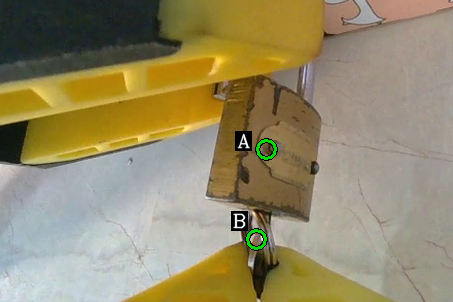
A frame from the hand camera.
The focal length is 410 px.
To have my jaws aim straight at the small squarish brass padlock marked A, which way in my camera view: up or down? up
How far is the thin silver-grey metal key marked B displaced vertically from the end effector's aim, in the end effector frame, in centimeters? up: 1.0
